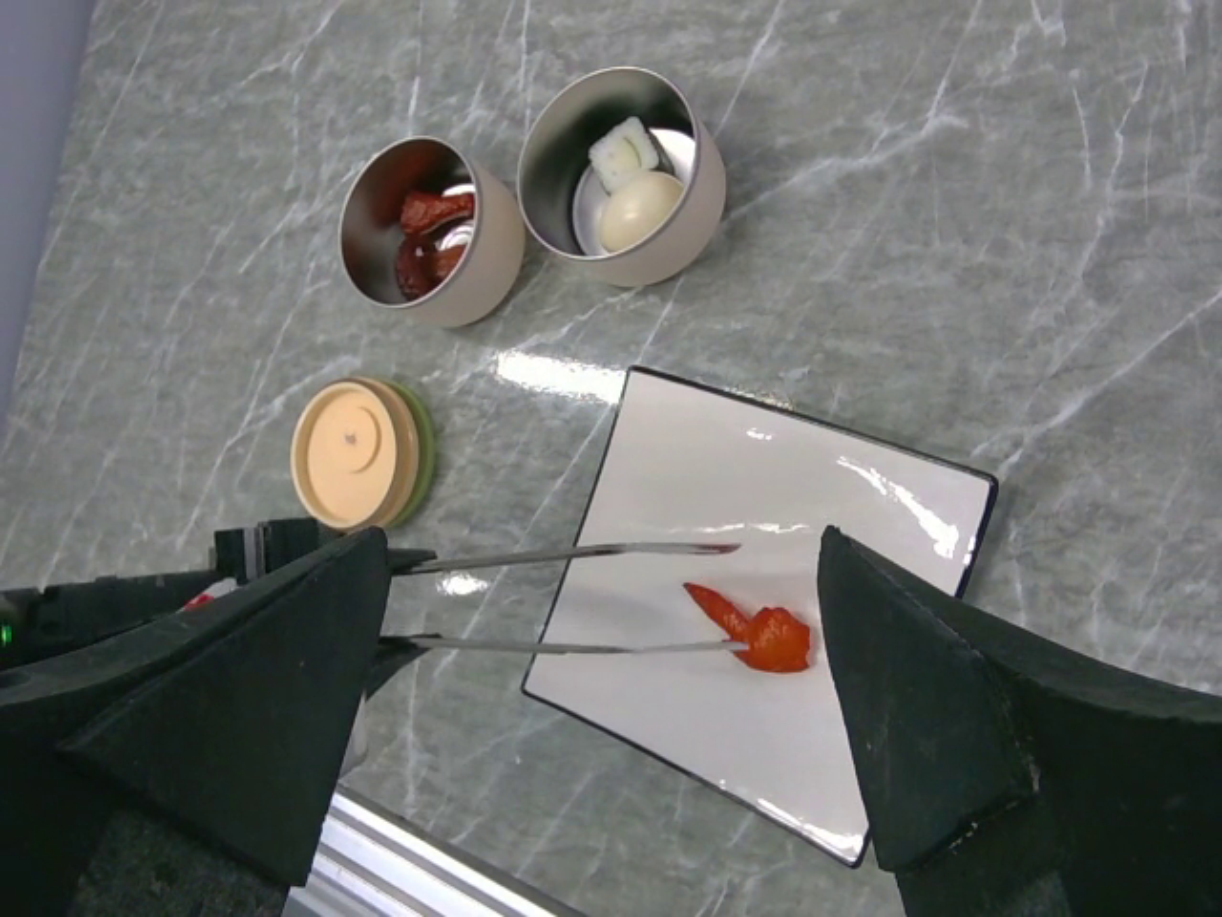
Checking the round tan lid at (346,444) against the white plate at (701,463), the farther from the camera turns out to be the round tan lid.
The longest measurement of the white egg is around 5.6cm.
